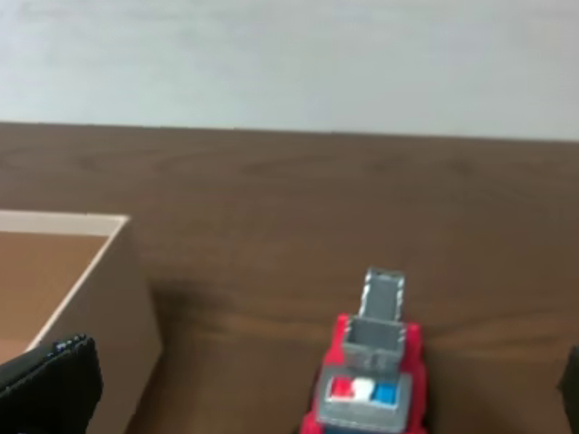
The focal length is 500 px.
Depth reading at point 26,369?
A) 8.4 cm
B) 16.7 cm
A

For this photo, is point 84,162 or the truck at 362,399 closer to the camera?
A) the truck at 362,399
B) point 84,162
A

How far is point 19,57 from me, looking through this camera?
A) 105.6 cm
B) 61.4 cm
B

